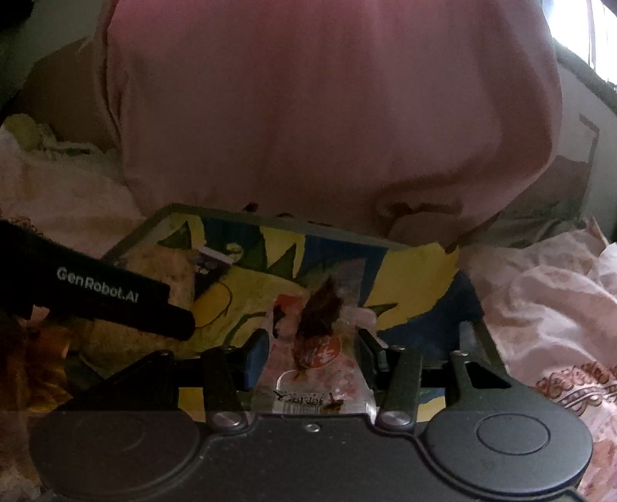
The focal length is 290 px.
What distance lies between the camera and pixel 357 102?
1.284 ft

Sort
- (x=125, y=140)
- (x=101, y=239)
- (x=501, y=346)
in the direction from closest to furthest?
(x=501, y=346) → (x=101, y=239) → (x=125, y=140)

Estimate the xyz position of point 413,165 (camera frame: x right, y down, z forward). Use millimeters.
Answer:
(163, -163, 425)

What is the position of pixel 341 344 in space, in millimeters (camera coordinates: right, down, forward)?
(23, 61, 222)

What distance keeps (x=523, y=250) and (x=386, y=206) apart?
0.274 meters

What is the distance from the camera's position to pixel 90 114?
53.4cm

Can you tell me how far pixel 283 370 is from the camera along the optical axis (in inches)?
7.66

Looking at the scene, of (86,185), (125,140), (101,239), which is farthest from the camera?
(125,140)

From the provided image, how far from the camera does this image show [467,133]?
367 mm

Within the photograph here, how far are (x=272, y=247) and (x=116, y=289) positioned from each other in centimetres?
25.3

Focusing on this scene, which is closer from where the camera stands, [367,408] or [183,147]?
[367,408]

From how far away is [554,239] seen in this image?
15.41 inches

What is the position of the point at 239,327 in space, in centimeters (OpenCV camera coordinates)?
(-6.1, 5.1, 23.1)

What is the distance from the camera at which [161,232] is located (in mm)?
310

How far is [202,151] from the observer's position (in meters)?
0.462

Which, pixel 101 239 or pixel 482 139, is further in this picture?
pixel 482 139

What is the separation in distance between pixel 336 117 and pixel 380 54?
12.9 cm

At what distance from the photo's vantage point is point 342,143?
44.0 cm

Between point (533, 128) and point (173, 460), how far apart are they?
0.473 meters

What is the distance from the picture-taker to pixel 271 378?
18.8 centimetres

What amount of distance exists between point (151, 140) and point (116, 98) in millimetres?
129

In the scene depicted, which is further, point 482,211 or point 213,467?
point 482,211

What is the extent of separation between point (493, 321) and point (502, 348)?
49 mm
